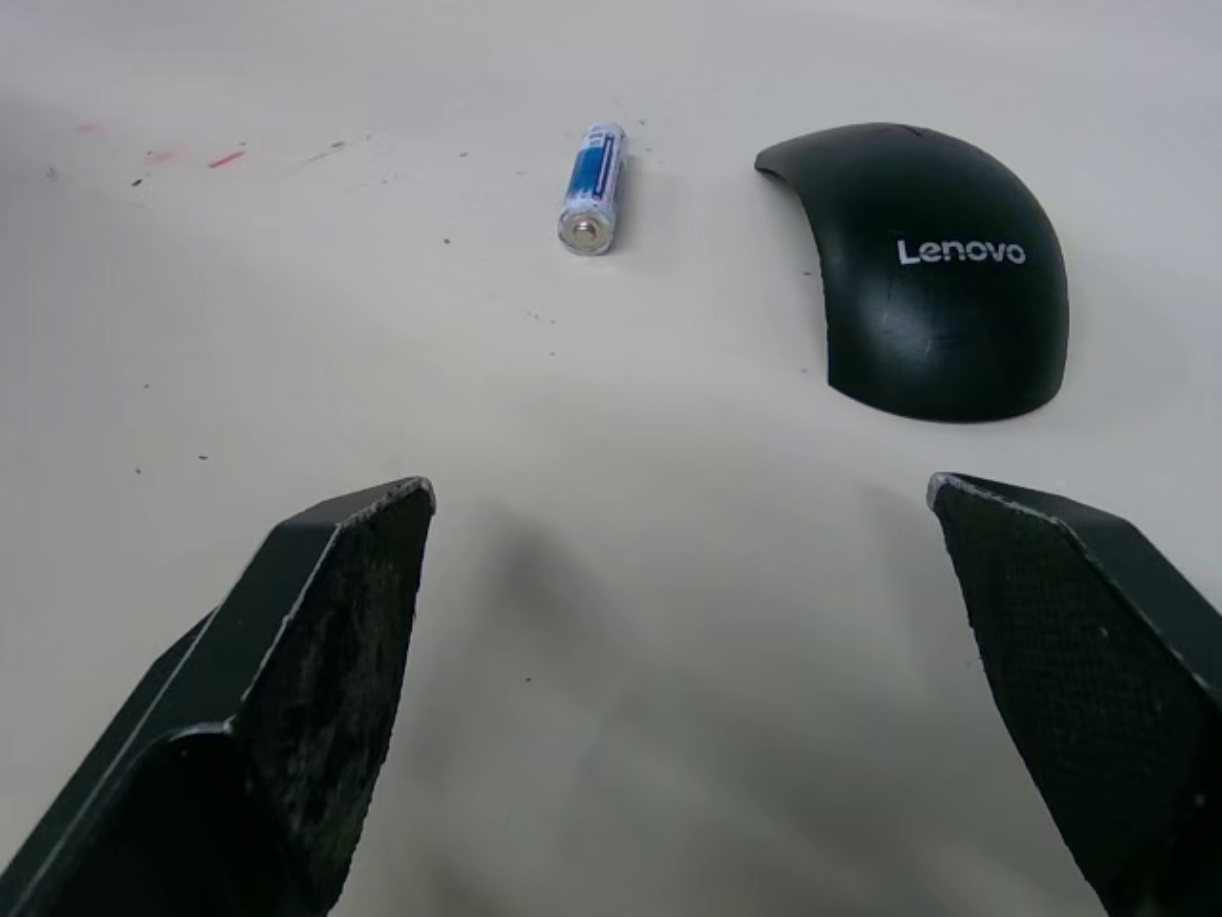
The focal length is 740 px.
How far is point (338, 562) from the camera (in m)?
0.070
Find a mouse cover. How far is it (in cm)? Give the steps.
Position in the image: (936, 270)
Endpoints: (825, 304), (1053, 227)
Size in the image = √((1053 - 825)² + (304 - 227)²) = 241 px
Real size ≈ 5.1 cm
Depth = focal length × real size / size in the image = 740 × 5.1 / 241 = 15.7 cm
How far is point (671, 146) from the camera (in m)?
0.218
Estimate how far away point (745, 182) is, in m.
0.205
